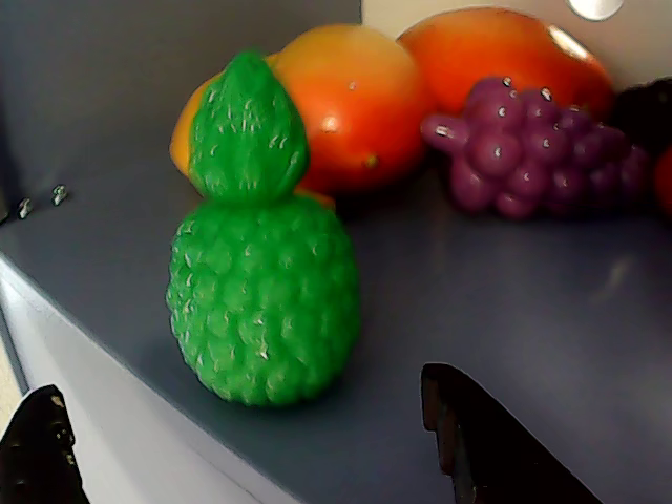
farther object (the spot at pixel (501, 302) | the bright green pineapple at (263, 306)): the spot at pixel (501, 302)
viewer distance to the spot at pixel (566, 219): 26 cm
distance from camera to the spot at pixel (289, 29): 33 cm
the spot at pixel (636, 300) z distance from camera: 22 cm
depth to the spot at pixel (579, 337): 20 cm
Distance (the spot at pixel (501, 302), the bright green pineapple at (263, 306)): 9 cm
